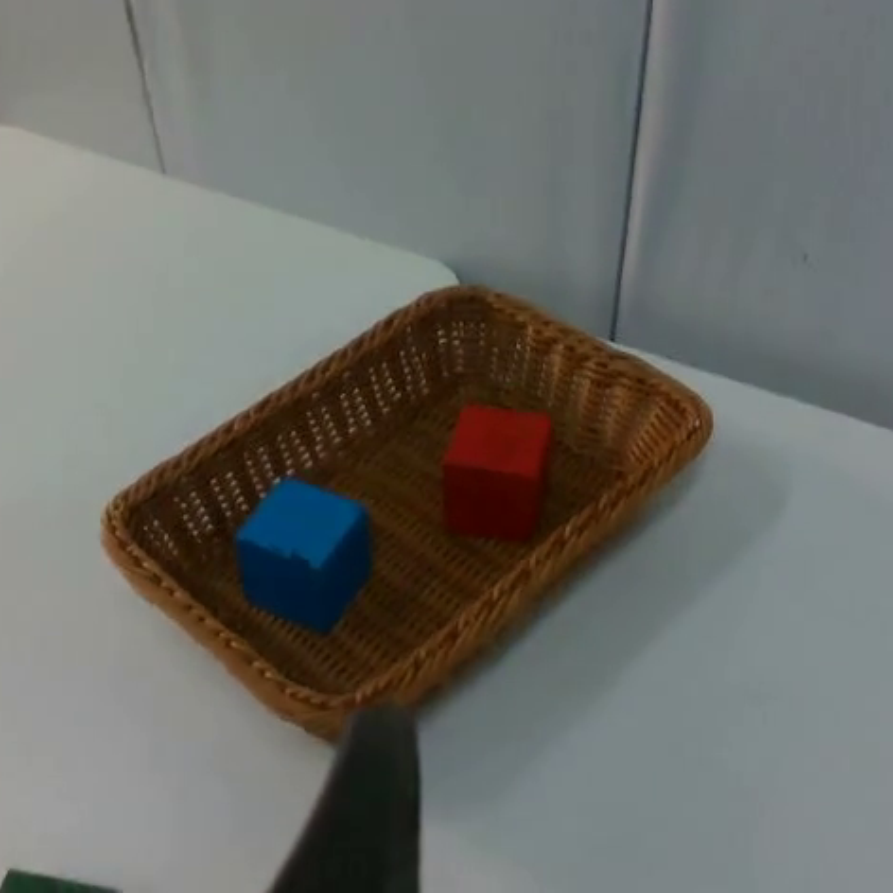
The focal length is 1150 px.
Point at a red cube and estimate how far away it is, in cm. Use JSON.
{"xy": [496, 453], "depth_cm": 59.8}
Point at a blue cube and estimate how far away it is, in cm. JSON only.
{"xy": [307, 542], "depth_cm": 56.2}
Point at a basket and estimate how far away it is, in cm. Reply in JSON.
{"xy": [358, 428], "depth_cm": 67.7}
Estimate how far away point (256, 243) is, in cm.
87.0
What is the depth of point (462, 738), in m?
0.55
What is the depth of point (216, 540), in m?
0.63
